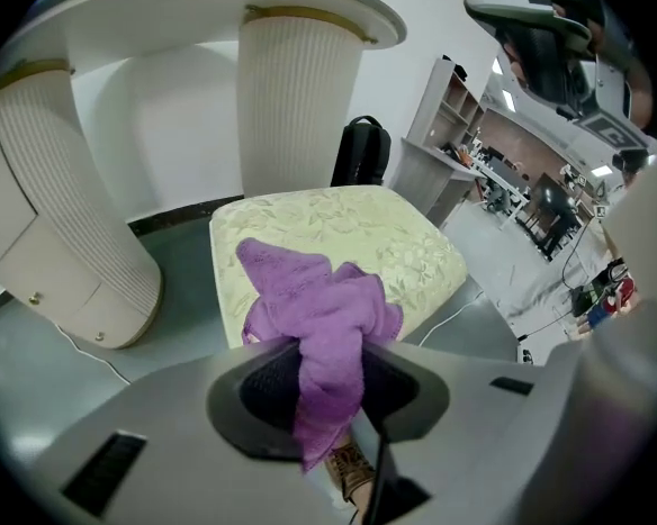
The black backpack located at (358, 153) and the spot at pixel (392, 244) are 0.592 m apart.
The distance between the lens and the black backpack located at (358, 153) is 0.613 m.
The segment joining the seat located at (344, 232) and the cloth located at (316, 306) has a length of 0.119 m.
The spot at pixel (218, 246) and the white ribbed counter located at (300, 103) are 0.328 m apart.
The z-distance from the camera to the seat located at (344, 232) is 0.198 m.
